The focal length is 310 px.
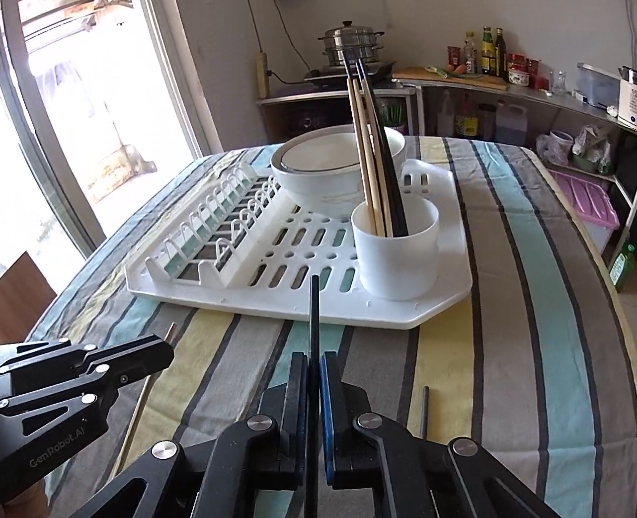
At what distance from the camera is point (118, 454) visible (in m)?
0.17

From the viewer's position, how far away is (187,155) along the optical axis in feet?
4.22

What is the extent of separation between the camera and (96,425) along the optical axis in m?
0.09

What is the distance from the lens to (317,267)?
0.29 metres

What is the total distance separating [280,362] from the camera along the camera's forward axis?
0.22 metres

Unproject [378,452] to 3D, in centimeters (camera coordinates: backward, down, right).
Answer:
(-6.3, 4.7, 1.5)

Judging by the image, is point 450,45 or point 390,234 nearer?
point 390,234

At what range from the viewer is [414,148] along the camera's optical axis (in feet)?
1.59

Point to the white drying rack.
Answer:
[421,306]

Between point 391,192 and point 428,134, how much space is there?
1.16 meters

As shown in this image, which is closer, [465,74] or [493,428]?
[493,428]

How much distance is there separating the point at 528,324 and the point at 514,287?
1.64 inches

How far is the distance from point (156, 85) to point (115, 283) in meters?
1.16

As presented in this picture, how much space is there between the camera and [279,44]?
129.0 centimetres

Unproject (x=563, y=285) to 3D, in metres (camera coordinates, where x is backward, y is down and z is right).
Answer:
(-0.223, 0.019, 0.234)

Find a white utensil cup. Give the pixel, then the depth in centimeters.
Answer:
(395, 255), 20.7 centimeters

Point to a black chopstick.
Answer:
[315, 304]

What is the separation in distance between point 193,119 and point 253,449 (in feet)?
4.45

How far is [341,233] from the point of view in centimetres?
33.1

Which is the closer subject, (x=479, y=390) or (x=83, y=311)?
(x=479, y=390)
